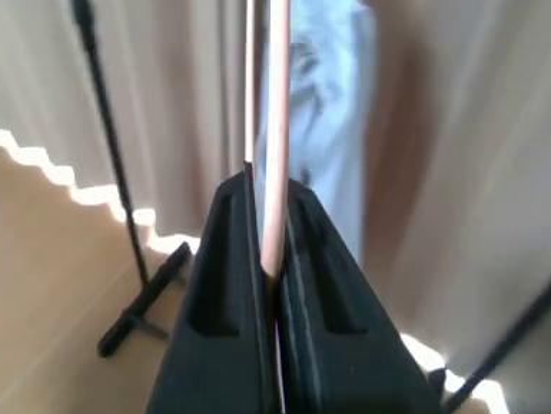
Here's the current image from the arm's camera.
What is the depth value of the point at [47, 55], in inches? 38.5
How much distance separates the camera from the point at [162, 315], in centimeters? 119.9
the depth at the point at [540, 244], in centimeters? 81.5
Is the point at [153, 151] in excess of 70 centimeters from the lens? yes
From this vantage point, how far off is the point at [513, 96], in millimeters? 666
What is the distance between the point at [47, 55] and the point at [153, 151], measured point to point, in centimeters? 31.0
